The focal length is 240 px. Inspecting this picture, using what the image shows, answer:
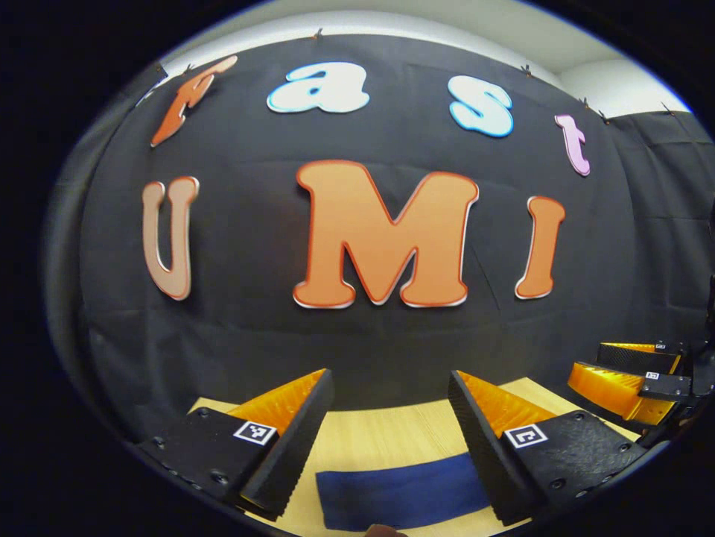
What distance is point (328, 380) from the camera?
0.128 m

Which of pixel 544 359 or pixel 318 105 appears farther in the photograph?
pixel 544 359

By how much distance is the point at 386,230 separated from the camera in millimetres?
407

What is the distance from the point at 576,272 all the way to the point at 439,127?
2.022ft

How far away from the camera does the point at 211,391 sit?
511 mm

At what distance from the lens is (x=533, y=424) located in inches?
2.02

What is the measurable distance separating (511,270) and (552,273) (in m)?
0.167

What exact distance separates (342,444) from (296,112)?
0.684 m

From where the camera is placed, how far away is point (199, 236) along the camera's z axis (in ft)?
1.309

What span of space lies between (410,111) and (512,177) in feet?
0.887

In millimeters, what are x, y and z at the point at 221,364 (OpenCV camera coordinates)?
(-356, 265, 489)

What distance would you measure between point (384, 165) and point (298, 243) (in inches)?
8.42

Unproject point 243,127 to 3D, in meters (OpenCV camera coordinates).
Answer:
(-0.233, -0.303, 0.343)

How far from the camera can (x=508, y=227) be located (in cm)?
43.4

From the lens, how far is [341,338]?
441 millimetres

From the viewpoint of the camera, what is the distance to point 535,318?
51.5cm

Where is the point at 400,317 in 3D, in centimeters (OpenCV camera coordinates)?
(8.2, 10.8, 45.1)

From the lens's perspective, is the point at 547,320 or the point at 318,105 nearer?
the point at 318,105

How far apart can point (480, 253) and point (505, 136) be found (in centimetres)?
32.2

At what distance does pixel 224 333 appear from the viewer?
465 millimetres
